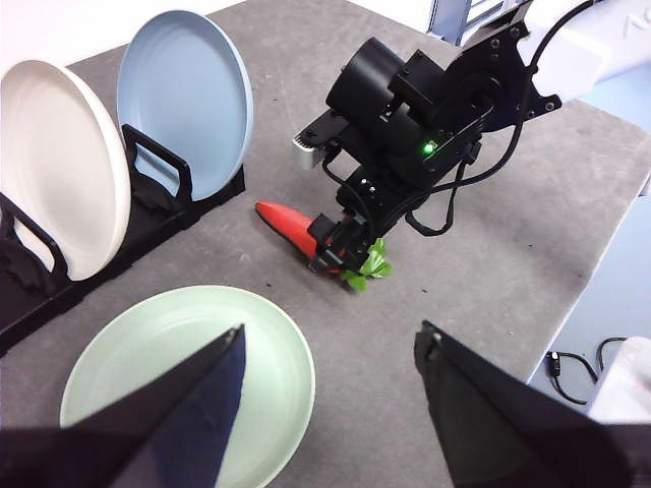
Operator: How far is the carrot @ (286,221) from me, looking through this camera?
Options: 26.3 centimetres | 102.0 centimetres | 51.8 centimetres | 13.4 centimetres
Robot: 51.8 centimetres
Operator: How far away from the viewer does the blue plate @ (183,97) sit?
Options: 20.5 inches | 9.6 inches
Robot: 20.5 inches
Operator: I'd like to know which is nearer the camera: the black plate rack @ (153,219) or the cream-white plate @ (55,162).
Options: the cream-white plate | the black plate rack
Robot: the cream-white plate
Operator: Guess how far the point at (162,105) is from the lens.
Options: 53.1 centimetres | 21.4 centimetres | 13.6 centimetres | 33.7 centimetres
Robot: 53.1 centimetres
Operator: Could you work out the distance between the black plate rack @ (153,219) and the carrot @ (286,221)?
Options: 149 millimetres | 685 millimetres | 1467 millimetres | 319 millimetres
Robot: 149 millimetres
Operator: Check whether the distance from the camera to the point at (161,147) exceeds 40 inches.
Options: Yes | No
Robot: No
